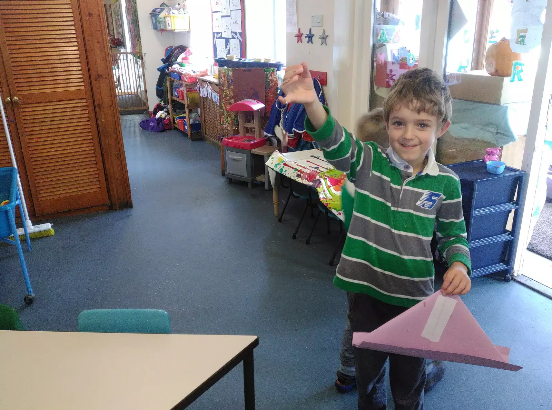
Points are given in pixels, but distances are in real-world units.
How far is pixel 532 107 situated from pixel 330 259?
1540 millimetres

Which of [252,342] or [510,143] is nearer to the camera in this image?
[252,342]

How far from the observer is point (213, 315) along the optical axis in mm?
2580

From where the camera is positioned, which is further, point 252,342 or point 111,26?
point 111,26

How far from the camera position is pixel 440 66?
9.72ft

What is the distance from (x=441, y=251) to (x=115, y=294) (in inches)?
82.9

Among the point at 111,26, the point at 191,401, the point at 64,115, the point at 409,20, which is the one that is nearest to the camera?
the point at 191,401

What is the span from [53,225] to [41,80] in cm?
120

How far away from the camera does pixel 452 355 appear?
1177 millimetres

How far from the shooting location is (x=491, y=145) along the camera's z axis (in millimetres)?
2850

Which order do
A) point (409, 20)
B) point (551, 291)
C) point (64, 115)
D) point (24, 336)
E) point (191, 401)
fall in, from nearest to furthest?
1. point (191, 401)
2. point (24, 336)
3. point (551, 291)
4. point (409, 20)
5. point (64, 115)

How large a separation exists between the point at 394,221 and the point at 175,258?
7.35ft

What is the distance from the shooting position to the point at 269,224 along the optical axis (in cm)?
381

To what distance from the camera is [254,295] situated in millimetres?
2779

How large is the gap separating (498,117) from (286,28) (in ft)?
7.70

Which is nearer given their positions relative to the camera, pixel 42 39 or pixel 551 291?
pixel 551 291

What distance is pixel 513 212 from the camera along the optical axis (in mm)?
2859

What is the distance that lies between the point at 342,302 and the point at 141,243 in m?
1.69

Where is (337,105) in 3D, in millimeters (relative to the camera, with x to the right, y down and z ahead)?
(525, -857, 3893)

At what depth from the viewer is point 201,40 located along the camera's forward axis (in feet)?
23.5

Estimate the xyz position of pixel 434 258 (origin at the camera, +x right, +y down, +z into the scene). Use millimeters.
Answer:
(1049, 355, 2998)

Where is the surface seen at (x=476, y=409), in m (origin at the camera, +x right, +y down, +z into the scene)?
(0.83, 0.85, 1.89)

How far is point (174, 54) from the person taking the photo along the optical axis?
296 inches
